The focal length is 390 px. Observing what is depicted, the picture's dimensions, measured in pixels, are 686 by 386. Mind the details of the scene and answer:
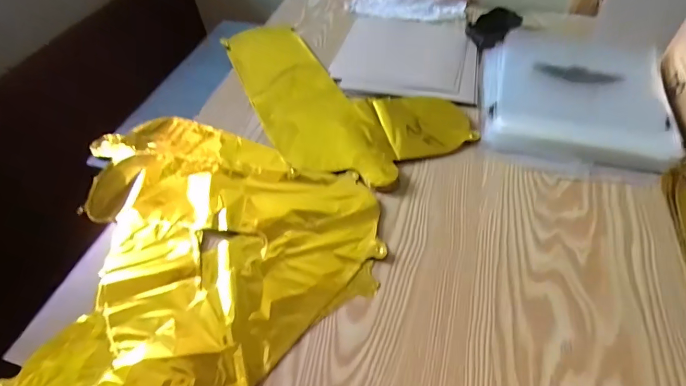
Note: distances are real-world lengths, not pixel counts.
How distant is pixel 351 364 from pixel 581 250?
26.3cm

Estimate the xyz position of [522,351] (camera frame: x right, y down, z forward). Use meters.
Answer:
(0.157, 0.139, 0.340)

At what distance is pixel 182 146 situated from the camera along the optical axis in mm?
590

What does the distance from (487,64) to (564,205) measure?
27.1 centimetres

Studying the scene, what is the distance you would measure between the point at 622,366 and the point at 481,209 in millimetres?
188

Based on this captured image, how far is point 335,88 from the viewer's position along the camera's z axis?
59.3cm

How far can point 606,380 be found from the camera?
1.061ft

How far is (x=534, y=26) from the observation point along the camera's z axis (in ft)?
2.271

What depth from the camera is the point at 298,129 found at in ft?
1.768

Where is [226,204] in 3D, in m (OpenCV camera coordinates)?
(-0.137, 0.014, 0.456)

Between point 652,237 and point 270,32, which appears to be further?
point 270,32

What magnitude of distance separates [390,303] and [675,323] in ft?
0.835

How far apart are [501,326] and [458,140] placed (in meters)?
0.242

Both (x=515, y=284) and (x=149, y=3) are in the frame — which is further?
(x=149, y=3)

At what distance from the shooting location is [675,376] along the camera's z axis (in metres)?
0.323

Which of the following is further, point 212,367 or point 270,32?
point 270,32

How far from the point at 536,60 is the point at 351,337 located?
0.488m

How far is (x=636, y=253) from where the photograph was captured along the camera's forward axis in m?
0.399

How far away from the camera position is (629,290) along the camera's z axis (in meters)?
0.372

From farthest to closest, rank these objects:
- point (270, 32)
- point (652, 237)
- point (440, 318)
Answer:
point (270, 32) → point (652, 237) → point (440, 318)

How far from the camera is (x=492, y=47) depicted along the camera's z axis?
631 mm

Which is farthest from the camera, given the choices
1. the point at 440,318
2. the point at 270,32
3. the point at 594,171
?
the point at 270,32

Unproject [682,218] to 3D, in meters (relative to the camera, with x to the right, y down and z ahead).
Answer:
(0.366, 0.028, 0.420)
